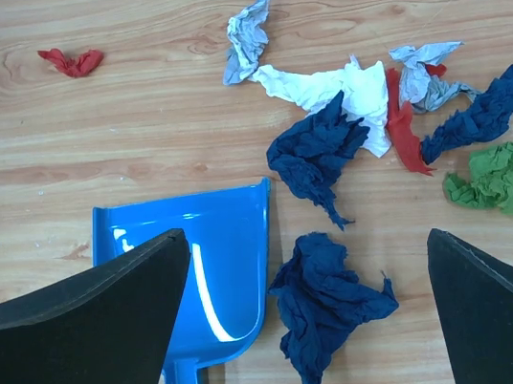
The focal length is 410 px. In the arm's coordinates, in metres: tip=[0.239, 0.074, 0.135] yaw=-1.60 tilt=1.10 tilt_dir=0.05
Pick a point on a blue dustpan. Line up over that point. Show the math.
Blue dustpan: at (211, 254)
Where the gripper would land: (328, 259)
Error right in the image ≈ -0.083 m
Error up in the image ≈ 0.006 m
Image right, in the arm's axes = (cos(yaw), sin(yaw)) = (cos(-1.60), sin(-1.60)) = (-0.029, -1.000)
Image up, in the arm's axes = (-sin(yaw), cos(yaw)) = (1.000, -0.029)
Move = error right × image right + error up × image up = -0.083 × (-0.029, -1.000) + 0.006 × (1.000, -0.029) = (0.008, 0.083) m
New position = tip + move = (0.239, 0.074) + (0.008, 0.083) = (0.247, 0.157) m
Length of the move = √(0.008² + 0.083²) = 0.083 m
Already lined up (within 0.02 m)? 0.083 ≥ 0.02, so no
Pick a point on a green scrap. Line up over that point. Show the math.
Green scrap: at (508, 182)
Where the gripper would land: (328, 259)
Error right in the image ≈ 0.107 m
Error up in the image ≈ 0.042 m
Image right, in the arm's axes = (cos(yaw), sin(yaw)) = (cos(-1.60), sin(-1.60)) = (-0.029, -1.000)
Image up, in the arm's axes = (-sin(yaw), cos(yaw)) = (1.000, -0.029)
Move = error right × image right + error up × image up = 0.107 × (-0.029, -1.000) + 0.042 × (1.000, -0.029) = (0.039, -0.108) m
New position = tip + move = (0.239, 0.074) + (0.039, -0.108) = (0.278, -0.034) m
Length of the move = √(0.039² + (-0.108)²) = 0.115 m
Already lined up (within 0.02 m)? 0.115 ≥ 0.02, so no
